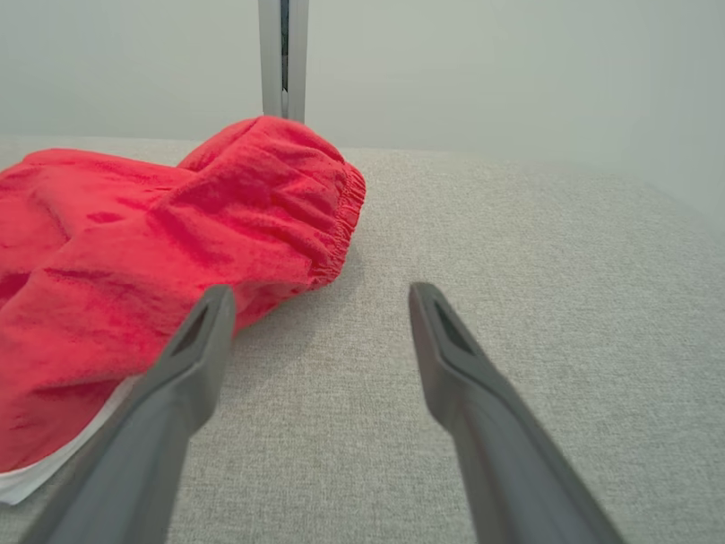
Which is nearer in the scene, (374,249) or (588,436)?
(588,436)

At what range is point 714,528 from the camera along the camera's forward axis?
205 millimetres

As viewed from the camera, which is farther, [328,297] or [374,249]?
[374,249]

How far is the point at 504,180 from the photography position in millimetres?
443

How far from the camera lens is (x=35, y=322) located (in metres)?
0.156

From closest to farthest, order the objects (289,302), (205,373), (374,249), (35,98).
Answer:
(205,373) → (289,302) → (374,249) → (35,98)

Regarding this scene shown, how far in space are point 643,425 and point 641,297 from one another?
0.109 m

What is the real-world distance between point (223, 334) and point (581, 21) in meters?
0.859

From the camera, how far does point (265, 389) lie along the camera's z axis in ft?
0.719

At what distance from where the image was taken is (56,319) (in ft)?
0.518

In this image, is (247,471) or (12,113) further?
(12,113)

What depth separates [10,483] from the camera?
0.502ft

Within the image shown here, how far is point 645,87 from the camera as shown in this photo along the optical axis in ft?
2.645

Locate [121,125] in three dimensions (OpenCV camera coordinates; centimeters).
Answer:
(-46.2, -28.1, 79.0)

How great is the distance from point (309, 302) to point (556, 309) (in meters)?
0.154

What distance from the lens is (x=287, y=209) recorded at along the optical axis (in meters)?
0.216

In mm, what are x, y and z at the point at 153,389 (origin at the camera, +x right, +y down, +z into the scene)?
(-37, 21, 74)

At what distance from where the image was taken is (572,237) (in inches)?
14.44

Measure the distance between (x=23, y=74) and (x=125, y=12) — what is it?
23.7 centimetres

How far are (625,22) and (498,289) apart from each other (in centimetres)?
69.3

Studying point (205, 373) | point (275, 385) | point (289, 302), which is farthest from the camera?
point (289, 302)

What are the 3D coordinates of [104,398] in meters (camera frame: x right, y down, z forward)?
(-0.115, 0.057, 0.186)

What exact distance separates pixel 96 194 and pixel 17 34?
30.02 inches
